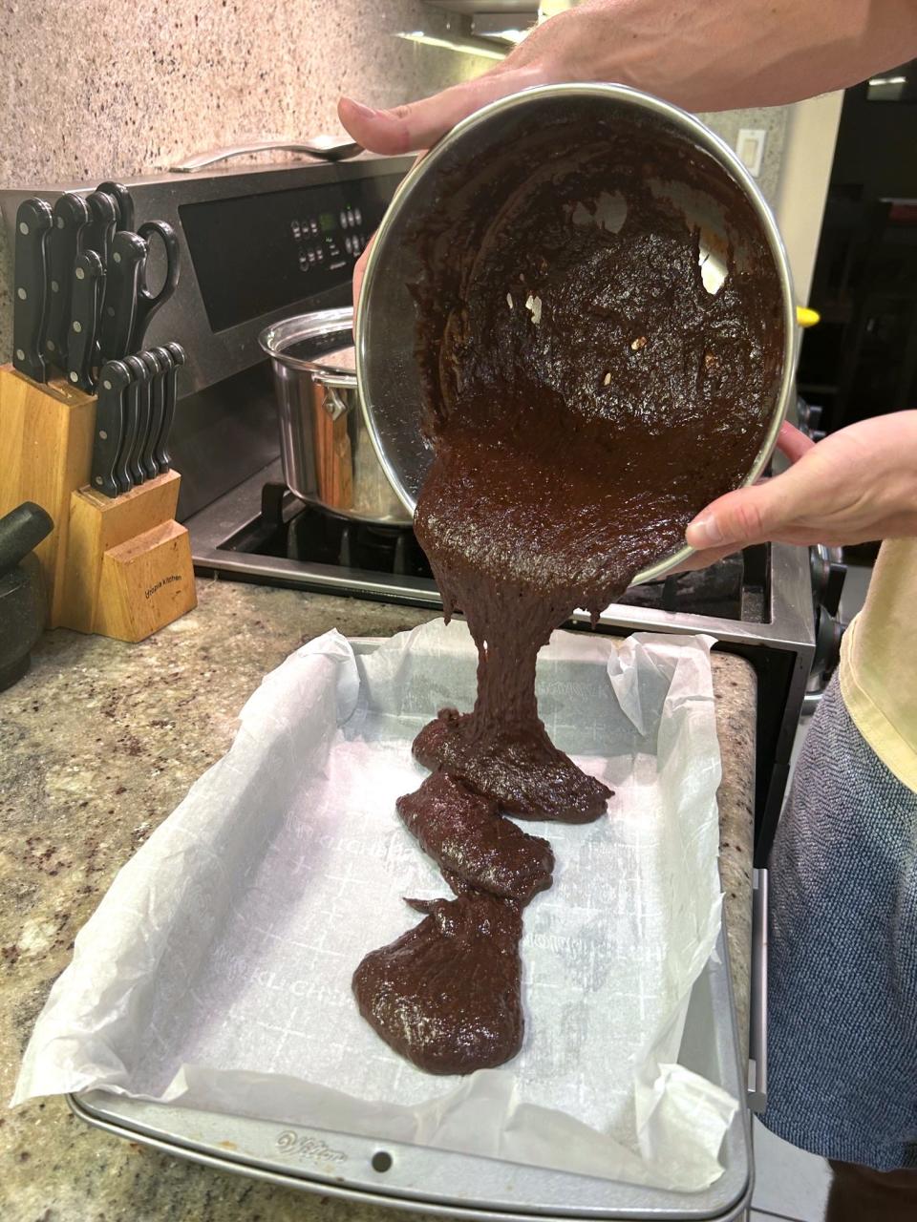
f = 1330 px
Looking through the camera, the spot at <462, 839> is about 0.86 metres away.
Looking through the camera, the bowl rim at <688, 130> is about 0.68 metres away.
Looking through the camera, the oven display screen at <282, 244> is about 1.24 metres away.
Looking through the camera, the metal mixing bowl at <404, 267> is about 0.80 metres away.
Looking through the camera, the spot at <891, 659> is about 0.89 metres away.
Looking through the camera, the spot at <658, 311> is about 0.80 metres away.
